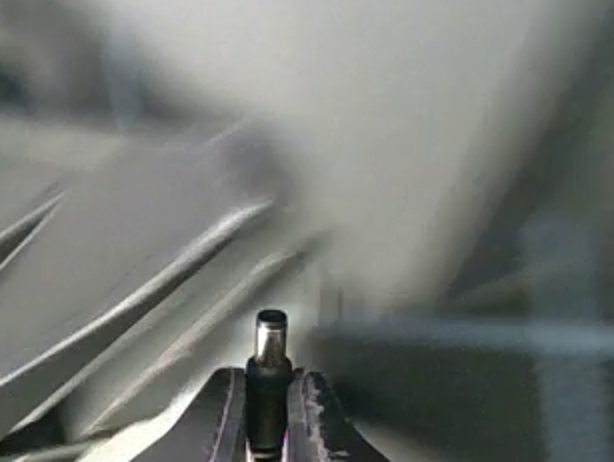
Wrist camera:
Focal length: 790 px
- Please compare point (225, 425) and point (285, 155) and say which is nearer to the camera.
- Point (225, 425)
- Looking at this photo, is point (125, 427) or point (469, 115) farther from where the picture was taken?
- Point (125, 427)
- Which is further off, point (185, 367) or point (575, 73)?
- Point (185, 367)
- i need the depth for point (37, 261)
A rough figure will do.
- Approximately 12 centimeters
- Measure the straight-line distance from point (575, 73) to point (37, 261). A rough figure will do.
- Approximately 8 centimeters
